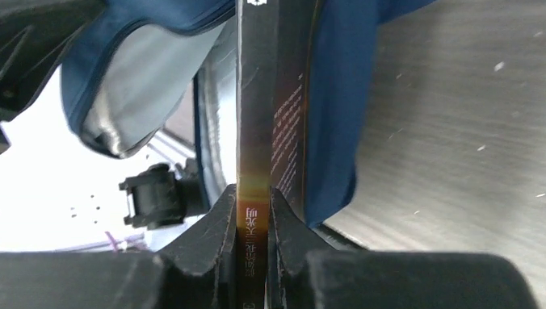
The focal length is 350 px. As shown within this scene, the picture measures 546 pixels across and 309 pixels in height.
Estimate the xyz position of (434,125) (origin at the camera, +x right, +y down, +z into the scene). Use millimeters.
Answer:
(137, -25, 302)

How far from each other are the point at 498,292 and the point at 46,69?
0.718 ft

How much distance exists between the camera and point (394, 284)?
33mm

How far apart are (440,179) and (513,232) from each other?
6.4cm

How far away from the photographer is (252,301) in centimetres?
10.4

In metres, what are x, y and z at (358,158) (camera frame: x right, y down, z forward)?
(0.087, 0.004, 0.363)

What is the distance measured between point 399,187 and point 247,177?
0.269m

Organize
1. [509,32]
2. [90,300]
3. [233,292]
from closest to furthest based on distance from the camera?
[90,300], [233,292], [509,32]

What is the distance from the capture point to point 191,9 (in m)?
0.181

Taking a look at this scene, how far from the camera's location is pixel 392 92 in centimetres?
32.9

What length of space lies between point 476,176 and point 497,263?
28.0 cm

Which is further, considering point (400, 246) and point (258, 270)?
point (400, 246)

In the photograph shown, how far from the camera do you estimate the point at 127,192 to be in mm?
470

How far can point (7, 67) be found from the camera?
0.170 m

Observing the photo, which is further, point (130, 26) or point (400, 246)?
point (400, 246)

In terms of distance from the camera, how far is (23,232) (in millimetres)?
421

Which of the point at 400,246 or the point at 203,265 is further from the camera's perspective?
the point at 400,246

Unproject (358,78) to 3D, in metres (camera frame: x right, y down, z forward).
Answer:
(0.058, -0.052, 0.239)

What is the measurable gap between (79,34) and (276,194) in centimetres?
14.6

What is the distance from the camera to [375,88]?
1.123 feet

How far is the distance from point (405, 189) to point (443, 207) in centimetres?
3.6

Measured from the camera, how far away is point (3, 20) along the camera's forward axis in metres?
0.154

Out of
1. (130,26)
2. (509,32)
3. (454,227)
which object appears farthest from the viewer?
(454,227)
